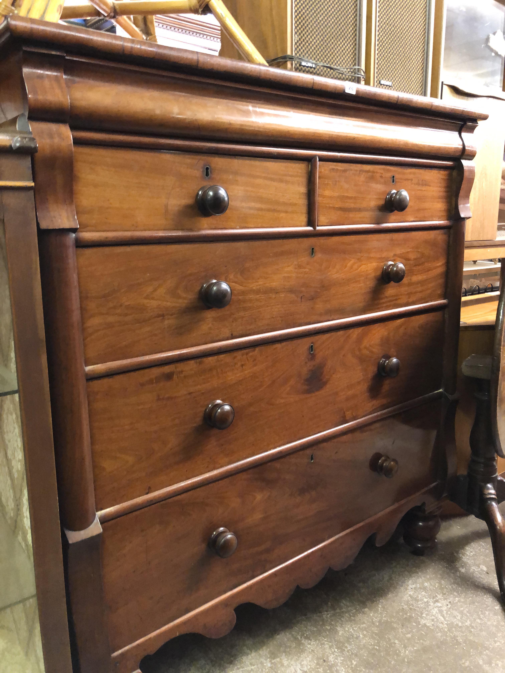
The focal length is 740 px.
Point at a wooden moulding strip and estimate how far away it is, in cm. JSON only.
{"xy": [247, 149], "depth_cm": 166.3}
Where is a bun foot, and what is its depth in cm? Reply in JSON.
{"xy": [421, 531], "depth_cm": 241.0}
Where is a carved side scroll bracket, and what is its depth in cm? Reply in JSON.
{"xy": [54, 176], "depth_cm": 140.7}
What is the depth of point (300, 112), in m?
1.744
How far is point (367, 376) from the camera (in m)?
2.057
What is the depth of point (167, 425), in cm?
164.1
